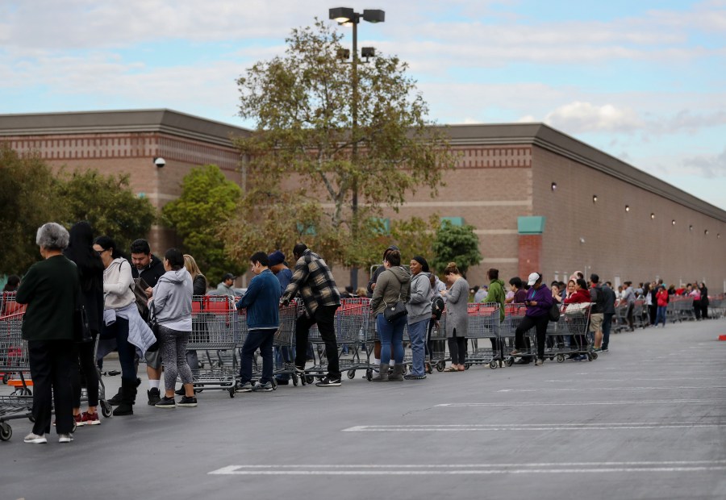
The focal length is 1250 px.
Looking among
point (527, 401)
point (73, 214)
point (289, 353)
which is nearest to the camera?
point (527, 401)

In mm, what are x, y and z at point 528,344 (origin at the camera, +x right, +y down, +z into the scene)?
(3375, 1930, 25484)

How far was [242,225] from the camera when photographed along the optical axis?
36.9 metres

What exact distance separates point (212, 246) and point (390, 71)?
21395mm

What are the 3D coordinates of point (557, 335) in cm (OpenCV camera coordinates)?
(423, 187, 2728)

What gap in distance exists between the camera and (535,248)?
202 ft

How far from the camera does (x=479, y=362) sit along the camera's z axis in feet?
79.7

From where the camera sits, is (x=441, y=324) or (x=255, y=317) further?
(x=441, y=324)

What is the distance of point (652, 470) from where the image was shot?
911 centimetres

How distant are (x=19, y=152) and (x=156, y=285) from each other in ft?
150

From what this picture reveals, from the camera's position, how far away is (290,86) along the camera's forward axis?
35531 millimetres

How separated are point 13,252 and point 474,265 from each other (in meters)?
28.2

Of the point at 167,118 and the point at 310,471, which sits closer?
the point at 310,471

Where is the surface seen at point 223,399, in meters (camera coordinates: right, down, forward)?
(-1.87, 2.01, 16.78)

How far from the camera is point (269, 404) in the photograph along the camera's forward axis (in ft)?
51.6

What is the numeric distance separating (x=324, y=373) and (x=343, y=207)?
118ft

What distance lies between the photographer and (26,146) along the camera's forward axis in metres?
58.7

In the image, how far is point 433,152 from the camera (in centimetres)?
3691

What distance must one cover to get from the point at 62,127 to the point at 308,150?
23.6 meters

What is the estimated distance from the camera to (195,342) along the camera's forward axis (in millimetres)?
17250

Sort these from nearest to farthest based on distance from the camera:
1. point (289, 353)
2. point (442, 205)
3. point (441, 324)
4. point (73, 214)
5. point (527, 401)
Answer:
point (527, 401) < point (289, 353) < point (441, 324) < point (73, 214) < point (442, 205)

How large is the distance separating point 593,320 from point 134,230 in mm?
27144
